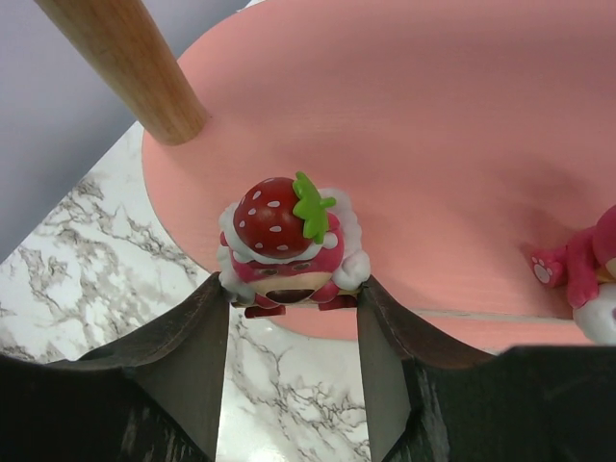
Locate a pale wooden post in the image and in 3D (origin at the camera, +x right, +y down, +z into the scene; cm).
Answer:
[126, 58], at (-6.5, -6.1, 13.1)

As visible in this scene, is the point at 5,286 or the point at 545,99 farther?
the point at 5,286

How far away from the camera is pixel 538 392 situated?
3.1 centimetres

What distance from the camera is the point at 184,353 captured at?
2.93 inches

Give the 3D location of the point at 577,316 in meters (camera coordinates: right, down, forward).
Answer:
(0.092, 0.029, 0.129)

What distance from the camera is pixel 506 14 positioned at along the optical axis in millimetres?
191

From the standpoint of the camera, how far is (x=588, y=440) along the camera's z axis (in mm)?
29

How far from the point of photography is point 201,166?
0.182m

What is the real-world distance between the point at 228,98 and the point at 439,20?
0.117m

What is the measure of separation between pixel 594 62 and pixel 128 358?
22.6cm

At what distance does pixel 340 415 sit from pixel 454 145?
144mm

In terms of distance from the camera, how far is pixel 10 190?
15.66 inches

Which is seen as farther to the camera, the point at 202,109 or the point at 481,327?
the point at 481,327

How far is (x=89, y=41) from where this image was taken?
12.3 centimetres

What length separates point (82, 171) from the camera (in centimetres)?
45.3

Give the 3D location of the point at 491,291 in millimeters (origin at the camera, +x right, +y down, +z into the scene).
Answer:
(72, 23, 149)

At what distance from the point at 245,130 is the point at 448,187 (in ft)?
0.326

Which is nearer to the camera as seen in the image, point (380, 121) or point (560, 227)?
point (560, 227)
